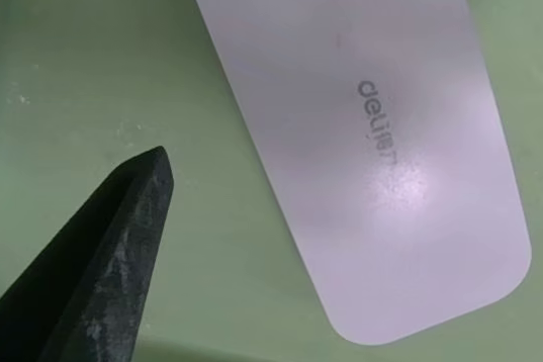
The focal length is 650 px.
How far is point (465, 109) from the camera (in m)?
0.165
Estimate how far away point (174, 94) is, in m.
0.182
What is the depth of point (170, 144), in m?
0.186
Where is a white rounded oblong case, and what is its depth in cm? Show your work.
Pixel: (352, 86)
Edges: (247, 127), (478, 41)
Apparent size = √((478 − 247)² + (127 − 41)²) = 246 px
Actual size ≈ 6.1 cm
Distance = focal length × actual size ÷ apparent size = 650 × 6.1 ÷ 246 = 16.1 cm
